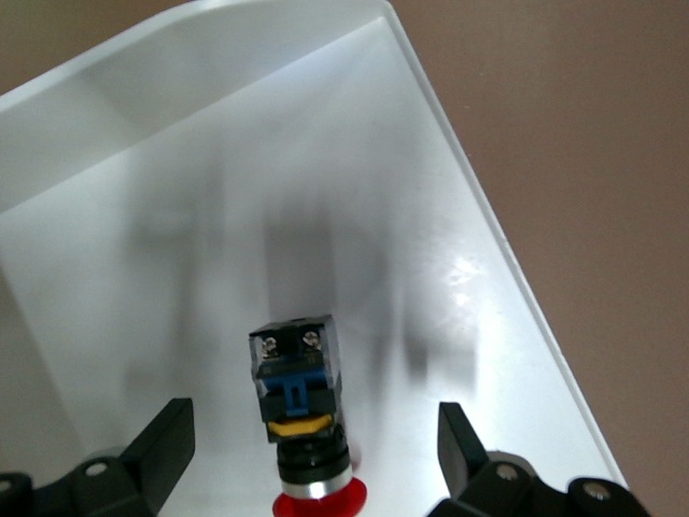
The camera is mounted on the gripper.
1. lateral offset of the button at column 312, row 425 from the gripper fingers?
0.002 m to the left.
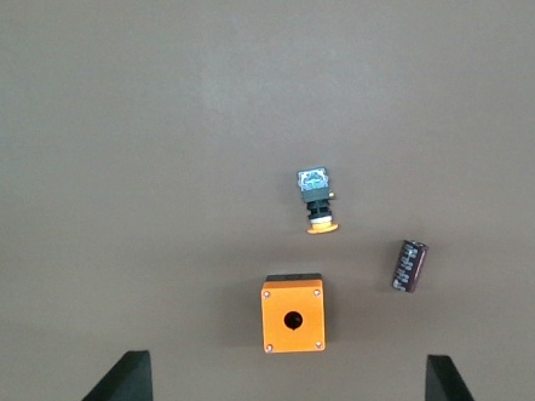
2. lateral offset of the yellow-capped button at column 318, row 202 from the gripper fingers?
0.009 m to the right.
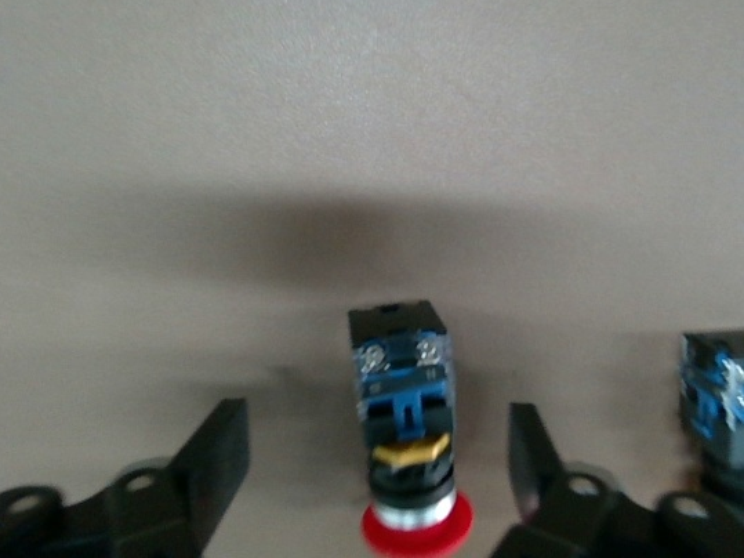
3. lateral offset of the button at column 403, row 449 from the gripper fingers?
0.007 m to the right.
